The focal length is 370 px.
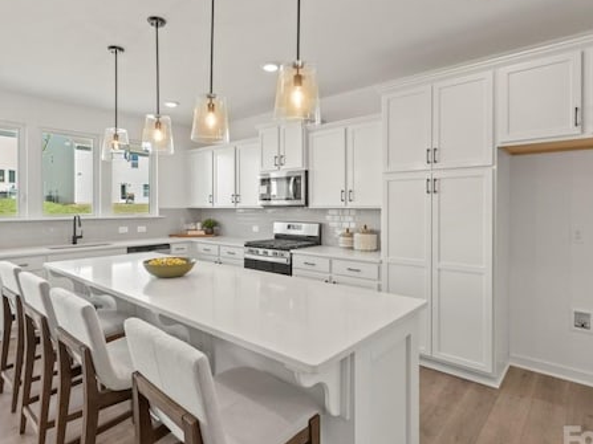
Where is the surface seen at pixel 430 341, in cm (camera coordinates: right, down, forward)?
(108, 98, 310)

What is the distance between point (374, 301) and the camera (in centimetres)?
179

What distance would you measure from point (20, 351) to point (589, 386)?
4.04m

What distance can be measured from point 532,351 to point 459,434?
1354 millimetres

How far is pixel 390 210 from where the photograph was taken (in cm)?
326

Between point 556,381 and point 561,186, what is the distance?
151 cm

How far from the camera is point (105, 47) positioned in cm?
287

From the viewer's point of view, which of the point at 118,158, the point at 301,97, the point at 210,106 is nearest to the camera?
the point at 301,97

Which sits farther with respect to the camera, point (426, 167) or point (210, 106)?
point (426, 167)

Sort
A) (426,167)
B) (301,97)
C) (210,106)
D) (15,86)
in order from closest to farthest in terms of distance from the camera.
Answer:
(301,97)
(210,106)
(426,167)
(15,86)

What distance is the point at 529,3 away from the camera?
2383 mm

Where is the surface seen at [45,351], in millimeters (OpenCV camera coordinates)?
(-1300, 672, 1839)

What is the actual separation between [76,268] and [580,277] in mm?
3767

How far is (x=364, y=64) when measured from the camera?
337 cm

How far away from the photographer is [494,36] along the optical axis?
2832 mm

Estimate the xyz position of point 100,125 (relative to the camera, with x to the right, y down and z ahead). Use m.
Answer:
(-2.58, -1.27, 4.69)

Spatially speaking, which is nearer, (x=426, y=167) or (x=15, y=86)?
(x=426, y=167)

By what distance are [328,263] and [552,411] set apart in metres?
1.93

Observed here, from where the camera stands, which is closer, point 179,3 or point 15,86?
point 179,3

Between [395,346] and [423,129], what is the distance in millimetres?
2014

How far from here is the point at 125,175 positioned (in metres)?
5.06

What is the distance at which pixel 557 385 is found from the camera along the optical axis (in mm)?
2904

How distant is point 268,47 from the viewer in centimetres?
297
